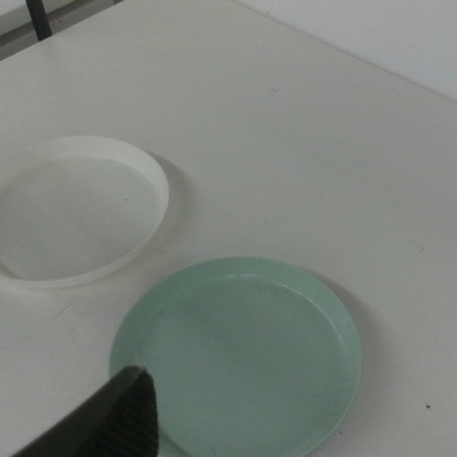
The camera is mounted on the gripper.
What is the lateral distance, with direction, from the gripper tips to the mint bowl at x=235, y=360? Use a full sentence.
Relative to the jaws, the side-to-side position of the mint bowl is 4.1 cm to the left.

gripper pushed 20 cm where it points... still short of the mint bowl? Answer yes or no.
yes

